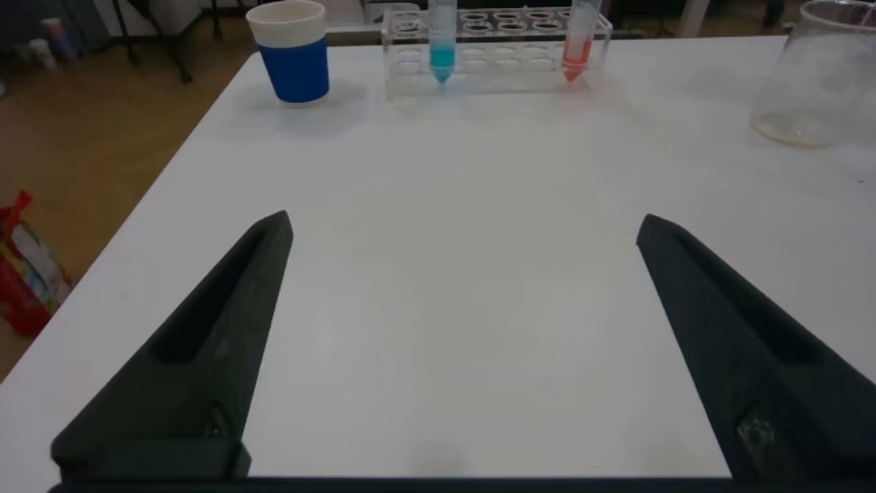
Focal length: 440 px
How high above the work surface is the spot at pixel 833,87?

6.0 centimeters

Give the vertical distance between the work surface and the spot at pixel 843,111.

4.0 centimeters

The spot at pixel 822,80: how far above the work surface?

6.4 centimeters

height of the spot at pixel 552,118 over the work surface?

0.0 centimeters

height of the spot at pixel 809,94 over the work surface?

5.1 centimeters

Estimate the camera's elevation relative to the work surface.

22.8 centimeters

